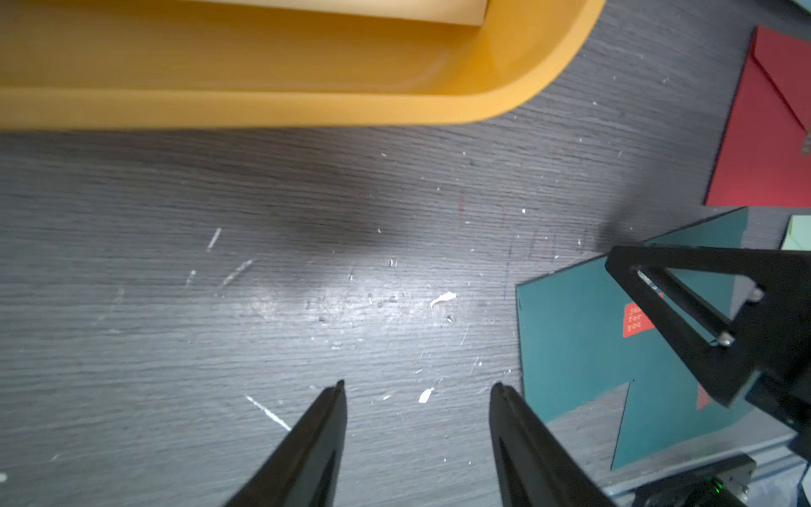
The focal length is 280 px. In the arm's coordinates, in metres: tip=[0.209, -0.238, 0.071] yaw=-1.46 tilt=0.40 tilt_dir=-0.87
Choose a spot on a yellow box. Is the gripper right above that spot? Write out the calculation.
Yellow box: pixel (105, 66)
Spot straight below the gripper: (374, 320)
Gap right in the picture: about -0.087 m
Gap up in the picture: about 0.103 m
Picture right, in the arm's axes = (cos(yaw), sin(yaw)) = (cos(-1.46), sin(-1.46)) = (0.111, -0.994)
Picture up, in the arm's axes = (-sin(yaw), cos(yaw)) = (0.994, 0.111)
Move = gap right * picture right + gap up * picture up = -0.087 * (0.111, -0.994) + 0.103 * (0.994, 0.111) = (0.093, 0.098) m
Goal = tip + move = (0.209, -0.238) + (0.093, 0.098) = (0.302, -0.140) m
Distance to move = sqrt(0.093^2 + 0.098^2) = 0.135 m
Lined up (within 0.02 m)? 0.135 >= 0.02, so no
